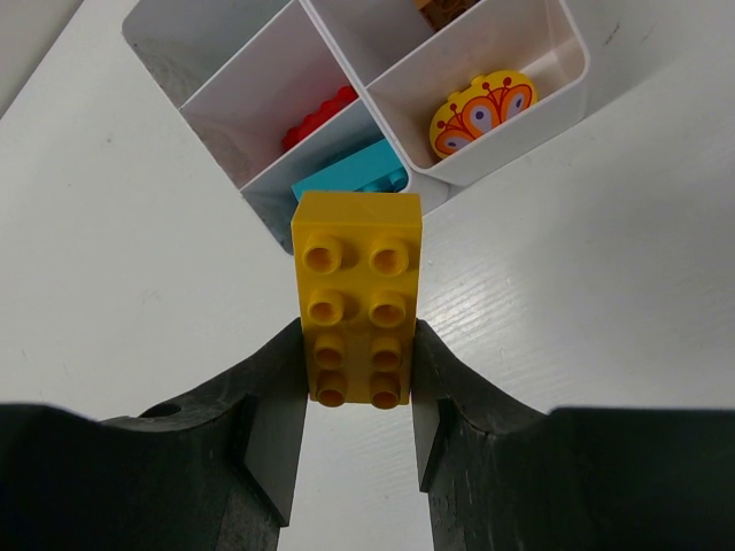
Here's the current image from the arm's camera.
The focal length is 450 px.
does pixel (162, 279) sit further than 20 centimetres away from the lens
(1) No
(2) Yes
(2) Yes
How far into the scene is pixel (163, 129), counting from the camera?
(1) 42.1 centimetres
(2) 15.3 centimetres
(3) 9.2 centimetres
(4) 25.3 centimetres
(1) 42.1 centimetres
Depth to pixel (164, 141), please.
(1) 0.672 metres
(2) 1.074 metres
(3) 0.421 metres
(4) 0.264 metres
(3) 0.421 metres
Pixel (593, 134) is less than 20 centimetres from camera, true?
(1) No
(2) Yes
(1) No
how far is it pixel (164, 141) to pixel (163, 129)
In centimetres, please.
1.2 centimetres.
